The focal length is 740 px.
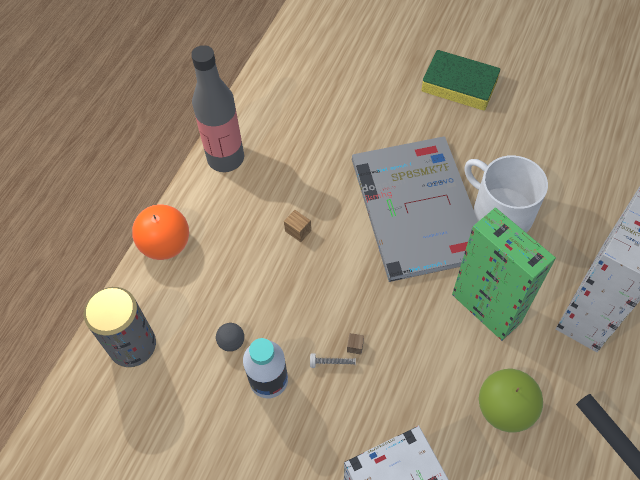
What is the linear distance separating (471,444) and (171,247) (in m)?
0.485

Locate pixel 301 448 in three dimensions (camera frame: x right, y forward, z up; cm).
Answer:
(-2.4, 95.4, -26.8)

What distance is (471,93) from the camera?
3.934ft

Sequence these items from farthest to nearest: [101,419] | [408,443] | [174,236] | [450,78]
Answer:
1. [450,78]
2. [174,236]
3. [101,419]
4. [408,443]

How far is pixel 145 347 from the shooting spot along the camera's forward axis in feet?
3.240

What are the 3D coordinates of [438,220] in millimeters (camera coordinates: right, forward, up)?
(176, 1101, 29)

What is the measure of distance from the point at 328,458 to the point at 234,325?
0.214m

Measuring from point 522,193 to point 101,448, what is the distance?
702 mm

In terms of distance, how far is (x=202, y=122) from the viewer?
107.1 cm

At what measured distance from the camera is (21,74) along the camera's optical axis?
7.549 ft

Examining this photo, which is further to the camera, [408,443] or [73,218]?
[73,218]

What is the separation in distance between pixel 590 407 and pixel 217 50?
5.791 feet

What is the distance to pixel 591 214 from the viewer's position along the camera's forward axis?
1.118m

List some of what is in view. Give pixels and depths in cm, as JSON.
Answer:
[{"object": "ball", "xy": [230, 337], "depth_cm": 99.2}, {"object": "mug", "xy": [509, 188], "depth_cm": 113.7}]

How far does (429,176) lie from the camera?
1.141 metres

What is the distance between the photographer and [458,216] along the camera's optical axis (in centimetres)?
110.4

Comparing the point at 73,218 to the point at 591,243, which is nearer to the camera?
the point at 591,243

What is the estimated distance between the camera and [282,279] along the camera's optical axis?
107.5cm
